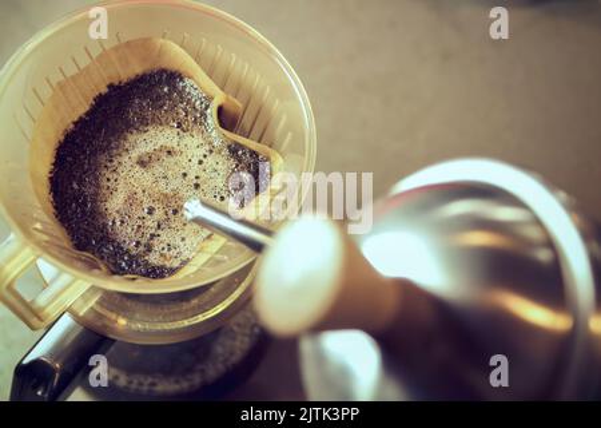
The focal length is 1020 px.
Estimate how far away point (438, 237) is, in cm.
31.3
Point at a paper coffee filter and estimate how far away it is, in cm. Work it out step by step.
Position in the image: (120, 72)
Edge pixels: (46, 102), (281, 163)
Apparent span = √((281 − 46)² + (163 − 102)²) = 243 px
Physical span ≈ 9.4 cm
Distance = focal length × physical span / apparent span = 1020 × 9.4 / 243 = 39.5 cm
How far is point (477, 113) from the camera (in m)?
0.45
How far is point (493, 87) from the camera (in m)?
0.45
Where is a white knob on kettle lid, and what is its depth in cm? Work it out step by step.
Position in the image: (321, 282)
Edge pixels: (259, 264), (397, 305)
Apparent span = √((397 − 259)² + (305 − 264)²) = 144 px
Physical span ≈ 3.8 cm
Distance = focal length × physical span / apparent span = 1020 × 3.8 / 144 = 26.9 cm
